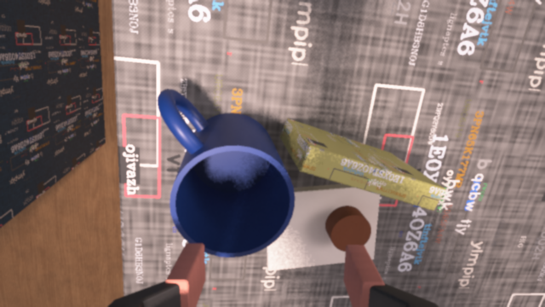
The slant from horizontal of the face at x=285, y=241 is 0°.
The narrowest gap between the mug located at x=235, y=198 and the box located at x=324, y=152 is 7 mm.
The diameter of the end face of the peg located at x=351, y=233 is 36 mm.
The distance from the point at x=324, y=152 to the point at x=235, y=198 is 100 mm.
